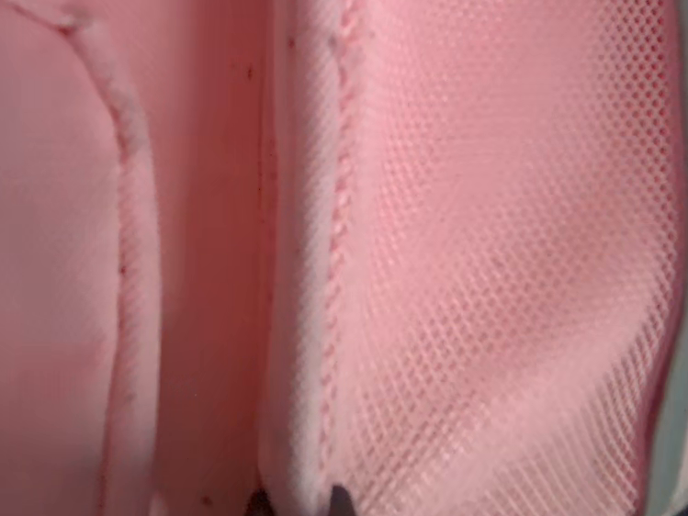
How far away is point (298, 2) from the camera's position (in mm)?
72

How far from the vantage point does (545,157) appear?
0.103m

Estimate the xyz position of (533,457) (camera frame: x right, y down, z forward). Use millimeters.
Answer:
(32, 31, 114)

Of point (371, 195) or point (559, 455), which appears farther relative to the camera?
point (559, 455)

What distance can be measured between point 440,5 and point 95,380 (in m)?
0.070

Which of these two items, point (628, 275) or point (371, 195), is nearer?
point (371, 195)

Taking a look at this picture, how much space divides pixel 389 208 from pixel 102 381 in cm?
4.7

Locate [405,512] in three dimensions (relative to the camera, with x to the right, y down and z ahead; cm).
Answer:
(0.9, 3.7, 10.4)

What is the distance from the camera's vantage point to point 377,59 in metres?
0.081

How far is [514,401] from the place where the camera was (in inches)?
4.28

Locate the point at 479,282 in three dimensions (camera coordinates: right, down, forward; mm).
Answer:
(21, 3, 102)

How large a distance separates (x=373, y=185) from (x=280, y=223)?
0.047 ft

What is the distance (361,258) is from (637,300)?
5.5 cm

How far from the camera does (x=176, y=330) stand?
0.091 meters

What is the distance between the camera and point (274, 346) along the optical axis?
89 mm

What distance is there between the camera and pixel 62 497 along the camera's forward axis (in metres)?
0.090

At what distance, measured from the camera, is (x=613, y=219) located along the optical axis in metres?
0.110

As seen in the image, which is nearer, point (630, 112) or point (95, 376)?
point (95, 376)

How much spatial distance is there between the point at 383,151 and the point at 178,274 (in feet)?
0.111

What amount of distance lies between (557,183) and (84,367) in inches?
3.07

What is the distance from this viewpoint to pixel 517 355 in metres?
0.107
